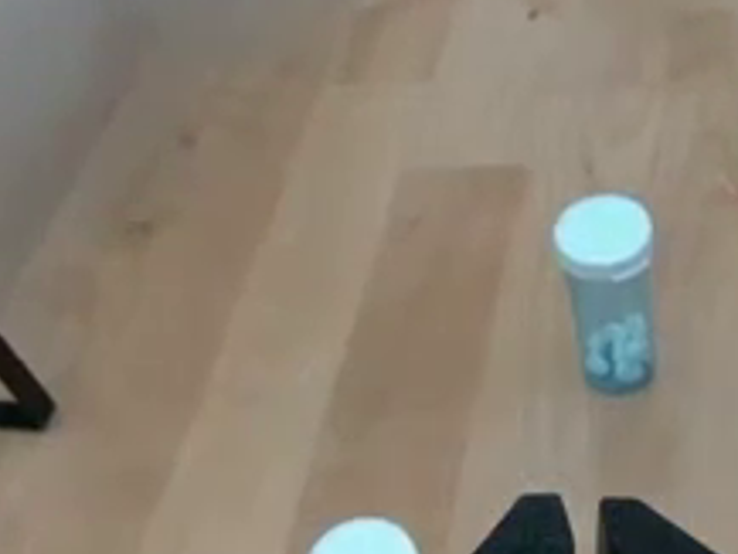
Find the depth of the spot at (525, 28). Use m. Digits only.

0.462

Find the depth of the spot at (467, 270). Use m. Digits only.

0.379

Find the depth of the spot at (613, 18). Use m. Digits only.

0.453

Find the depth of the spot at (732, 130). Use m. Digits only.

0.392

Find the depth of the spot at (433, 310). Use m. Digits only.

0.371

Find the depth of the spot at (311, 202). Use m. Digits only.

0.423

